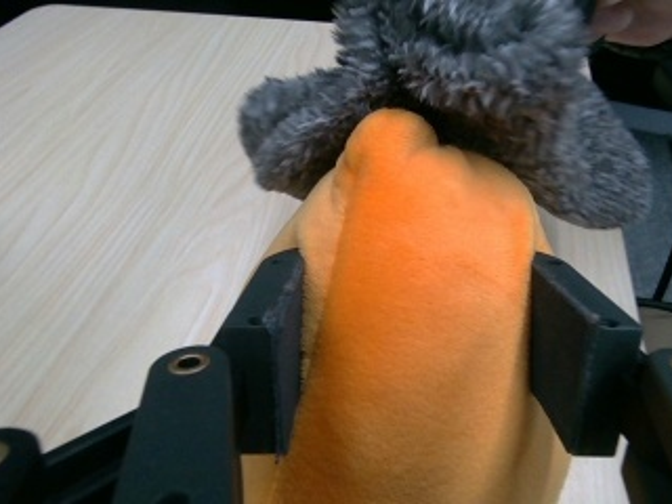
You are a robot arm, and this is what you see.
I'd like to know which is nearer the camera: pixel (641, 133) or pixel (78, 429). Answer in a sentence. From the camera's viewpoint, the closer of pixel (641, 133) and pixel (78, 429) is pixel (78, 429).
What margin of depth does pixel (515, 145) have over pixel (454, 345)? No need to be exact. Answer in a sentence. The offset in depth of pixel (515, 145) relative to pixel (454, 345) is 3 centimeters.
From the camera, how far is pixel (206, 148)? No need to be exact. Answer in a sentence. Pixel (206, 148) is at a depth of 35 centimeters.
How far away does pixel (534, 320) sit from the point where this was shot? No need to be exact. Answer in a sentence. The distance between the lens and pixel (534, 320) is 9 centimeters.
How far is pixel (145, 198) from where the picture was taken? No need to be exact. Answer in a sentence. The camera sees pixel (145, 198) at a depth of 31 centimeters.
